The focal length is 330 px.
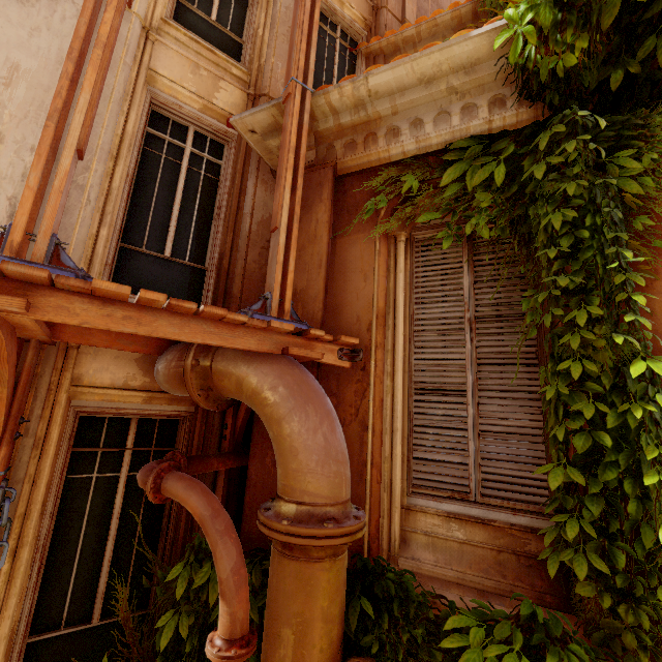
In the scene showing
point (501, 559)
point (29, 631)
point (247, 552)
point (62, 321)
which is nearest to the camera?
point (62, 321)

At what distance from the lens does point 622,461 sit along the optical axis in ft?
6.88

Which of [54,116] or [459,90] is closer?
[54,116]

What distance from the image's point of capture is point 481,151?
3123 millimetres

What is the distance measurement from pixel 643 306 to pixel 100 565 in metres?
5.20

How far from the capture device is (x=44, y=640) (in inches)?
119

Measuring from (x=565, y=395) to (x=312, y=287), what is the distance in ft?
7.51

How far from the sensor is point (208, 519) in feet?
6.34

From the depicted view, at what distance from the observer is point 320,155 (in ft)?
12.4

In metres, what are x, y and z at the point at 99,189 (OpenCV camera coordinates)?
(-2.45, -1.50, 3.51)

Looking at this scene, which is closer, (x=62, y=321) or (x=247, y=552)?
(x=62, y=321)

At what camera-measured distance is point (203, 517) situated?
6.39ft

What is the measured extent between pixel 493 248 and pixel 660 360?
5.29ft

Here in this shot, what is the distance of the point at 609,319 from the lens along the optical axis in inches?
90.7

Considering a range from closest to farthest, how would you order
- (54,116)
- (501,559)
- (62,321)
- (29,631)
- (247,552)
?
(62,321) < (54,116) < (501,559) < (247,552) < (29,631)

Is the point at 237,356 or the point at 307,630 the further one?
the point at 237,356

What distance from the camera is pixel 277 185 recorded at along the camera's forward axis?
2990 mm

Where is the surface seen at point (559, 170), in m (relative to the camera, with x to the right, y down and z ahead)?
(1.94, -1.37, 2.82)

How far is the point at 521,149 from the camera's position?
297 cm

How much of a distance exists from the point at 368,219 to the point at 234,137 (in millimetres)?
2692

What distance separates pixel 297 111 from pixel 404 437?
3.22 meters

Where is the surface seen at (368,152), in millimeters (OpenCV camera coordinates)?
(403, -1907, 3537)

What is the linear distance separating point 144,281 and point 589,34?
4.69m
